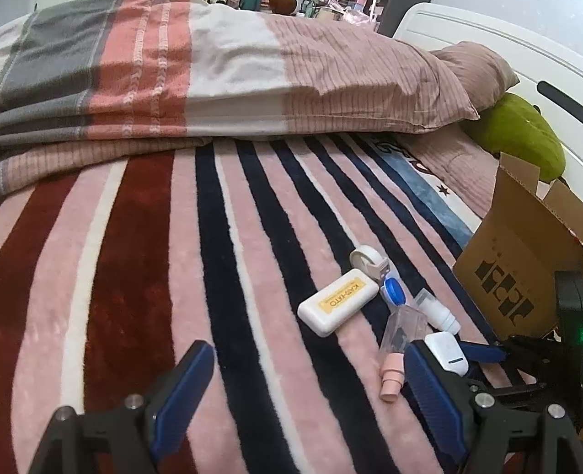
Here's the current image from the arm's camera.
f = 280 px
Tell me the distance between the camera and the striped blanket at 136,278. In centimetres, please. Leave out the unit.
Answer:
22.3
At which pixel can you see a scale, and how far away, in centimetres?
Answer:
not in the image
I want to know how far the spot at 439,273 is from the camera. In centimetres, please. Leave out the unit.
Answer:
32.1
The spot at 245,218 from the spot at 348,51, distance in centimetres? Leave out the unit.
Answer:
42.4
